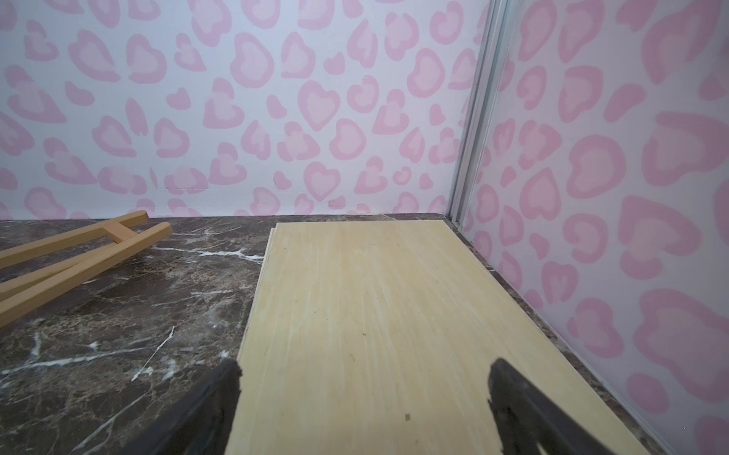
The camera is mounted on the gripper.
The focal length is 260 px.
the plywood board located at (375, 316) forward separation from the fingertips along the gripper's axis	144 mm
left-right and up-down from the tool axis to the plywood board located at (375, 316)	Right: 13 mm, down: 113 mm
